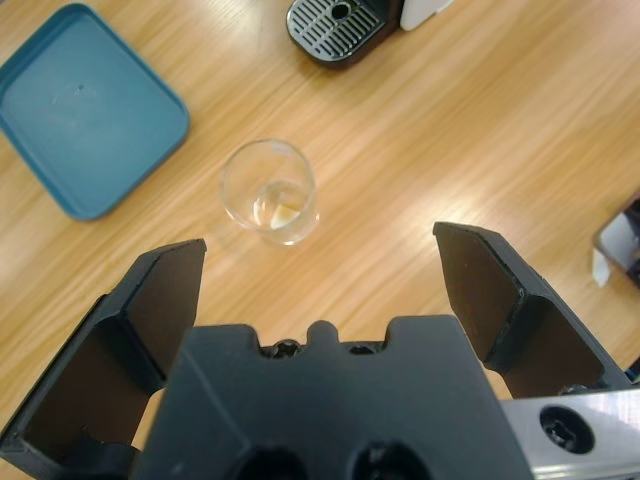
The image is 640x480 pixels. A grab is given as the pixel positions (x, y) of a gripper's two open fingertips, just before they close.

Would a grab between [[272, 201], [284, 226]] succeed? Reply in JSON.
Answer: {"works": false, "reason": "finger_hits_object"}

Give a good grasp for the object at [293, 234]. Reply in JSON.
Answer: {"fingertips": [[288, 214], [304, 241]]}

